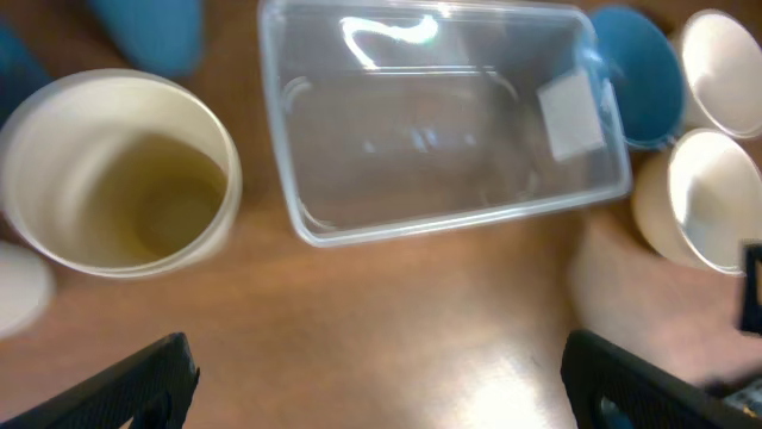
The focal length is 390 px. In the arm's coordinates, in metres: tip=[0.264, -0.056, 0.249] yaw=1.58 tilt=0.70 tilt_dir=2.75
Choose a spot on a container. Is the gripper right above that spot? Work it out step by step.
Container: pixel (445, 126)
Going straight down, the gripper lands at: (287, 303)
Offset right in the image ≈ 0.160 m
Offset up in the image ≈ 0.188 m
Image right, in the arm's axes = (cos(yaw), sin(yaw)) = (cos(1.58), sin(1.58)) = (-0.009, 1.000)
Image up, in the arm's axes = (-sin(yaw), cos(yaw)) = (-1.000, -0.009)
Move = offset right * image right + offset up * image up = 0.160 * (-0.009, 1.000) + 0.188 * (-1.000, -0.009) = (-0.189, 0.158) m
Goal = tip + move = (0.264, -0.056) + (-0.189, 0.158) = (0.075, 0.102) m
Length of the move = sqrt((-0.189)^2 + 0.158^2) = 0.246 m
Lined up (within 0.02 m)? 0.246 >= 0.02, so no
